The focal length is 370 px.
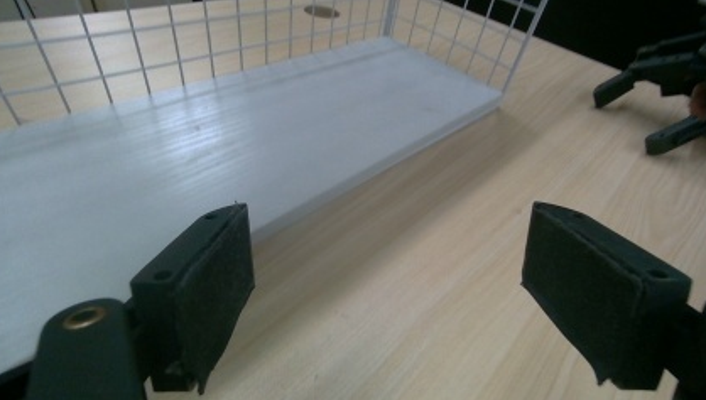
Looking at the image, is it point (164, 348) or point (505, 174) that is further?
point (505, 174)

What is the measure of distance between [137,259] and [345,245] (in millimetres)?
104

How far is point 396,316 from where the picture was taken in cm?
18.2

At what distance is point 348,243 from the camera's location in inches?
8.30

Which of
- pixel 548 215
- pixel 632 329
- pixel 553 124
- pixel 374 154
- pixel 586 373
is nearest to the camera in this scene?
pixel 632 329

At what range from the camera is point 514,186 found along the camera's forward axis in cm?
27.4

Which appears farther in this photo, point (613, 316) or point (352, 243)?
point (352, 243)

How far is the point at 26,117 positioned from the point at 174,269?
28.0cm

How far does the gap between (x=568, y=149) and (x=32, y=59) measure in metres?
0.470

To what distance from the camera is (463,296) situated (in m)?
0.196

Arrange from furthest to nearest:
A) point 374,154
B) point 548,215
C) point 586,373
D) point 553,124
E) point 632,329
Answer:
point 553,124, point 374,154, point 586,373, point 548,215, point 632,329

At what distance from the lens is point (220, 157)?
0.225 metres

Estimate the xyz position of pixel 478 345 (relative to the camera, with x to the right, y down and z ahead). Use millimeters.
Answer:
(61, 70, 177)

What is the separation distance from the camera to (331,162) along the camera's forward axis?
23.6 centimetres

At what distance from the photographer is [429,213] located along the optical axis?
23.9 centimetres

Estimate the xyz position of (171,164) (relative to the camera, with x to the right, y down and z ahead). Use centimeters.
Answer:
(-10.7, -2.1, 21.6)

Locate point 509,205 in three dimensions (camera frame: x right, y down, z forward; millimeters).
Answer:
(110, 4, 257)

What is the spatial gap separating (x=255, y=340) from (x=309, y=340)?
24 mm

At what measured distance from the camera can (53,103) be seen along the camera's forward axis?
0.269m

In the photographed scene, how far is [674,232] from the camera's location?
0.262 m

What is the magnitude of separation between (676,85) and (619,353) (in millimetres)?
430

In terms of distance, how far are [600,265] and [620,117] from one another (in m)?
0.412

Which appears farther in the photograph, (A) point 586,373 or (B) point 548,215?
(A) point 586,373
